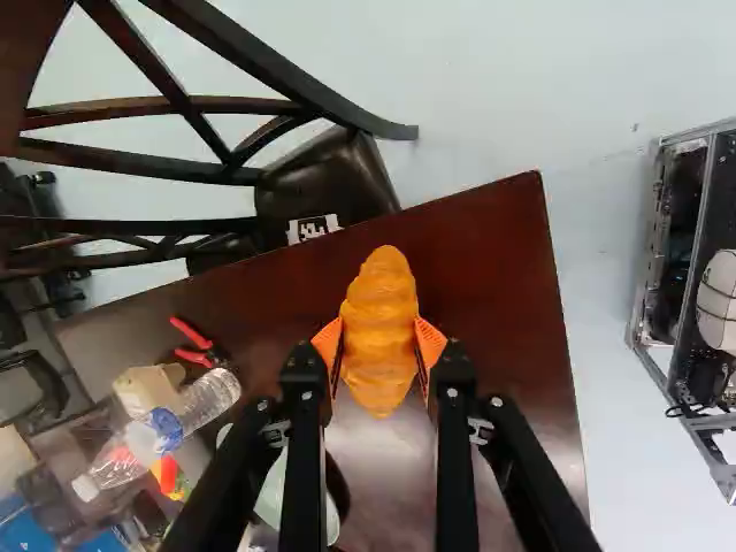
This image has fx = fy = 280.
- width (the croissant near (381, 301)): 4.6 cm
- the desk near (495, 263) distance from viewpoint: 21.1 cm
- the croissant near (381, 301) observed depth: 17.3 cm
